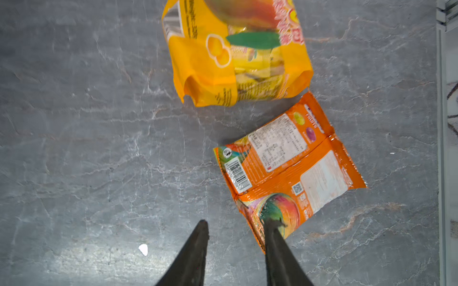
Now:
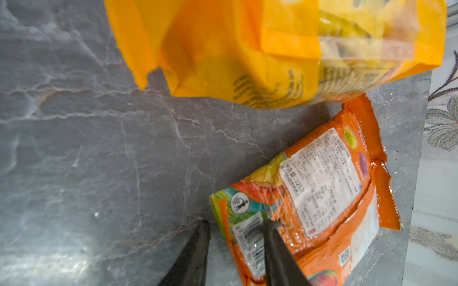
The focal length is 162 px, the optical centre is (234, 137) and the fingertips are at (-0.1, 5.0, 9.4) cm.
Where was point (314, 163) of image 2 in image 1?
[269, 132]
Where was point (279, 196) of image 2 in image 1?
[247, 149]
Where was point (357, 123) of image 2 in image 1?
[306, 110]
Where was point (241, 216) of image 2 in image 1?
[228, 159]
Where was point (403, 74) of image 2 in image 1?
[298, 78]
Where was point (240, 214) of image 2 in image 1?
[227, 158]
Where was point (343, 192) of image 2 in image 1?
[291, 148]
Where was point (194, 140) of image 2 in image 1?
[206, 125]
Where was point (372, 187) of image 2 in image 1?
[324, 150]
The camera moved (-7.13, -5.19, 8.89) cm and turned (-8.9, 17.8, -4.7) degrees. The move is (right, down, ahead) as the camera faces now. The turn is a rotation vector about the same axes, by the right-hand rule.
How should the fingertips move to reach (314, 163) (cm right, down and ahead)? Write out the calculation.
In image 1: (269, 132)
Lens distortion: small
With the camera's turn undone = (269, 132) rotated by (8.9, -17.8, 4.7) degrees = (220, 107)
Shift in x = 220 − 314 = -94 px
Pixels from centre = 220 − 234 = -14 px
Depth = (focal length × move right − pixels from centre × move ahead) ÷ shift = (162 × (-7.13) − (-14) × 8.89) ÷ (-94) = (-1155.06 − (-124.46)) ÷ (-94) = -1030.6 ÷ (-94) = 11.0 cm
Right of the camera = (x − centre x) × depth ÷ focal length = (314 − 234) × 11.0 ÷ 162 = 5.4 cm
Down from the camera = (y − centre y) × depth ÷ focal length = (163 − 137) × 11.0 ÷ 162 = 1.8 cm
Offset = (right, down, depth) − fingertips = (5.4, 1.8, 11.0) − (-0.1, 5.0, 9.4) = (5.5, -3.2, 1.6) cm
Would the fingertips close on that exact spot? no
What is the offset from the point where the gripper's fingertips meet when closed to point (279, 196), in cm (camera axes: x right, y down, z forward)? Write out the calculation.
In image 1: (247, 149)
Lens distortion: small
With the camera's turn undone = (247, 149) rotated by (8.9, -17.8, 4.7) degrees = (196, 123)
Shift in x = 196 − 279 = -83 px
Pixels from centre = 196 − 234 = -38 px
Depth = (focal length × move right − pixels from centre × move ahead) ÷ shift = (162 × (-7.13) − (-38) × 8.89) ÷ (-83) = (-1155.06 − (-337.82)) ÷ (-83) = -817.24 ÷ (-83) = 9.8 cm
Right of the camera ≈ 2.7 cm
Down from the camera ≈ 3.4 cm
Offset = (right, down, depth) − fingertips = (2.7, 3.4, 9.8) − (-0.1, 5.0, 9.4) = (2.8, -1.6, 0.4) cm
Would the fingertips close on that exact spot? maybe
